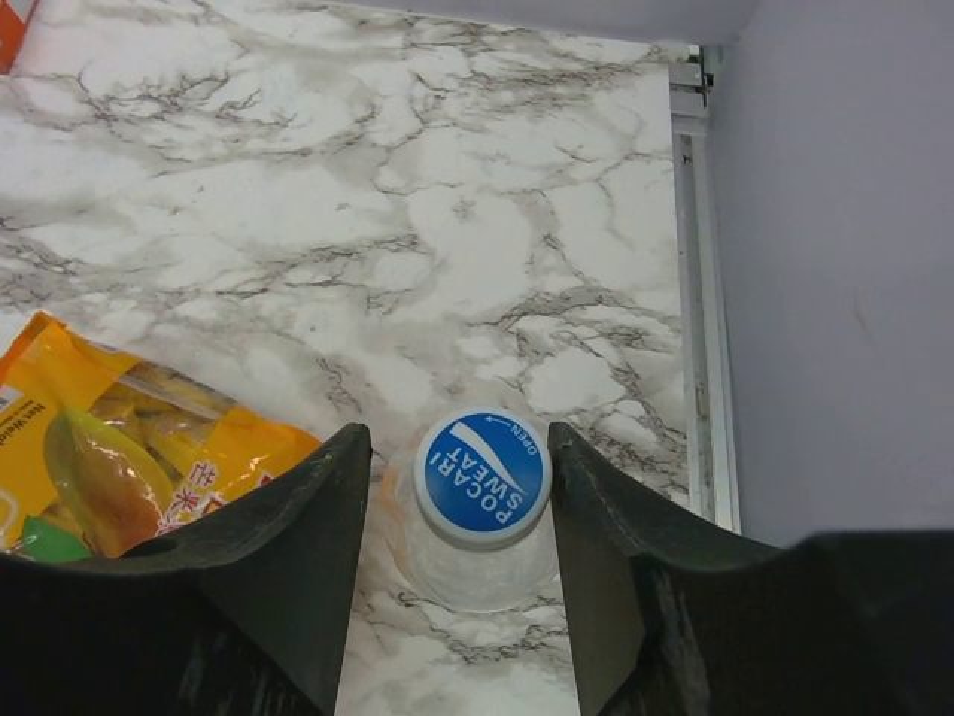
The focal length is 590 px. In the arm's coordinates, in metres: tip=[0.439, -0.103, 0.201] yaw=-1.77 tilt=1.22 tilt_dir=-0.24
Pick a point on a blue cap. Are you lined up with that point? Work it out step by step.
Blue cap: pixel (483, 473)
Spot straight below the gripper: (457, 438)
Error right in the picture ~ 0.005 m
Error up in the picture ~ -0.013 m
Picture right, in the arm's axes = (cos(yaw), sin(yaw)) = (cos(-1.77), sin(-1.77)) = (-0.198, -0.980)
Picture up, in the arm's axes = (-sin(yaw), cos(yaw)) = (0.980, -0.198)
Move = error right * picture right + error up * picture up = 0.005 * (-0.198, -0.980) + (-0.013) * (0.980, -0.198) = (-0.014, -0.002) m
Target = tip + move = (0.439, -0.103) + (-0.014, -0.002) = (0.425, -0.105) m
Length of the move = sqrt((-0.014)**2 + (-0.002)**2) = 0.014 m
Lined up (within 0.02 m)? 0.014 < 0.02, so yes
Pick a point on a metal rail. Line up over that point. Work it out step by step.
Metal rail: pixel (692, 299)
Spot straight below the gripper: (457, 438)
Error right in the picture ~ 0.167 m
Error up in the picture ~ 0.138 m
Picture right, in the arm's axes = (cos(yaw), sin(yaw)) = (cos(-1.77), sin(-1.77)) = (-0.198, -0.980)
Picture up, in the arm's axes = (-sin(yaw), cos(yaw)) = (0.980, -0.198)
Move = error right * picture right + error up * picture up = 0.167 * (-0.198, -0.980) + 0.138 * (0.980, -0.198) = (0.102, -0.191) m
Target = tip + move = (0.439, -0.103) + (0.102, -0.191) = (0.541, -0.294) m
Length of the move = sqrt(0.102**2 + (-0.191)**2) = 0.217 m
Lined up before the move (within 0.02 m)? 0.217 >= 0.02, so no
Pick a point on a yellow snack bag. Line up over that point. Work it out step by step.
Yellow snack bag: pixel (105, 463)
Spot straight below the gripper: (457, 438)
Error right in the picture ~ -0.142 m
Error up in the picture ~ 0.012 m (measured in the arm's xy plane; from this camera angle, the point appears below the landing spot)
Picture right, in the arm's axes = (cos(yaw), sin(yaw)) = (cos(-1.77), sin(-1.77)) = (-0.198, -0.980)
Picture up, in the arm's axes = (-sin(yaw), cos(yaw)) = (0.980, -0.198)
Move = error right * picture right + error up * picture up = -0.142 * (-0.198, -0.980) + 0.012 * (0.980, -0.198) = (0.040, 0.137) m
Target = tip + move = (0.439, -0.103) + (0.040, 0.137) = (0.479, 0.034) m
Length of the move = sqrt(0.040**2 + 0.137**2) = 0.143 m
Lined up before the move (within 0.02 m)? 0.143 >= 0.02, so no
